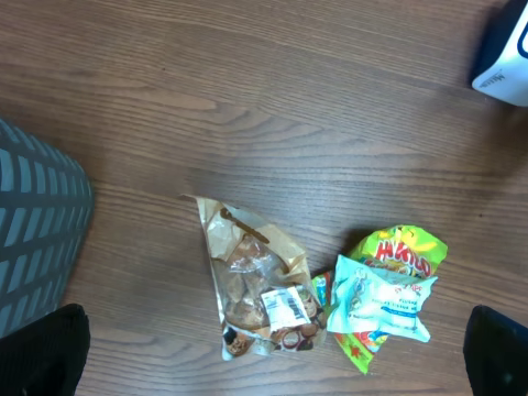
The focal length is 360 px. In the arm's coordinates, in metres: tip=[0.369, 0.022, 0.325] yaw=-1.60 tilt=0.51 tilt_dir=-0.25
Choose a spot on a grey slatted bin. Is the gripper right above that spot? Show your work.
Grey slatted bin: at (4, 190)
Where the gripper would land: (238, 239)
Offset right in the picture ≈ -0.143 m
Offset up in the picture ≈ 0.043 m
Picture right, in the arm's axes = (cos(yaw), sin(yaw)) = (cos(-1.60), sin(-1.60)) = (-0.029, -1.000)
Picture up, in the arm's axes = (-sin(yaw), cos(yaw)) = (1.000, -0.029)
Move = offset right × picture right + offset up × picture up = -0.143 × (-0.029, -1.000) + 0.043 × (1.000, -0.029) = (0.047, 0.142) m
Target = tip + move = (0.369, 0.022) + (0.047, 0.142) = (0.416, 0.164) m
Length of the move = √(0.047² + 0.142²) = 0.150 m
Lined up (within 0.02 m)? 0.150 ≥ 0.02, so no
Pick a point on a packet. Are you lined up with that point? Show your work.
Packet: at (268, 307)
Where the gripper would land: (238, 239)
Offset right in the picture ≈ 0.033 m
Offset up in the picture ≈ -0.073 m
Picture right, in the arm's axes = (cos(yaw), sin(yaw)) = (cos(-1.60), sin(-1.60)) = (-0.029, -1.000)
Picture up, in the arm's axes = (-sin(yaw), cos(yaw)) = (1.000, -0.029)
Move = offset right × picture right + offset up × picture up = 0.033 × (-0.029, -1.000) + (-0.073) × (1.000, -0.029) = (-0.074, -0.031) m
Target = tip + move = (0.369, 0.022) + (-0.074, -0.031) = (0.295, -0.009) m
Length of the move = √((-0.074)² + (-0.031)²) = 0.080 m
Lined up (within 0.02 m)? 0.080 ≥ 0.02, so no
